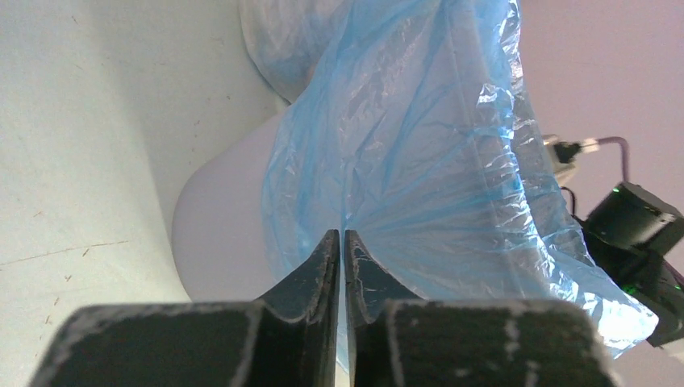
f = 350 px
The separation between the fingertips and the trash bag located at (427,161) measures 4.8 centimeters.
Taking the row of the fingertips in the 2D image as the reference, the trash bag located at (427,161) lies above it.
